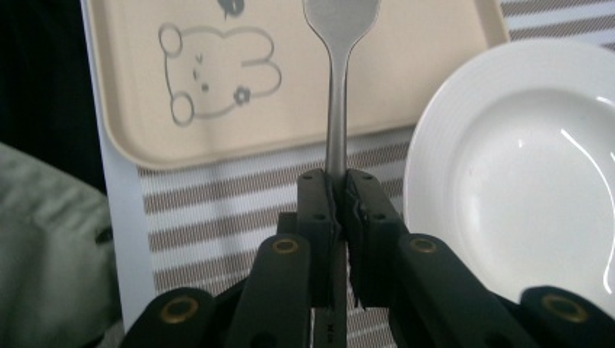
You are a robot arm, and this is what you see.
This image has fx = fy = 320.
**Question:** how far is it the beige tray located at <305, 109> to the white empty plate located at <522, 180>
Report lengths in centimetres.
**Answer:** approximately 15.2 centimetres

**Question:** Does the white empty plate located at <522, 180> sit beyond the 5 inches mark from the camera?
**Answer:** yes

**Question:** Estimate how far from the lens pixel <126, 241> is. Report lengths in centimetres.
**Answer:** approximately 18.2 centimetres

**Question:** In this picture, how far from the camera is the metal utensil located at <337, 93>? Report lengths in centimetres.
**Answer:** approximately 10.9 centimetres

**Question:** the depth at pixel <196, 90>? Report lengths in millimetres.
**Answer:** approximately 199 millimetres

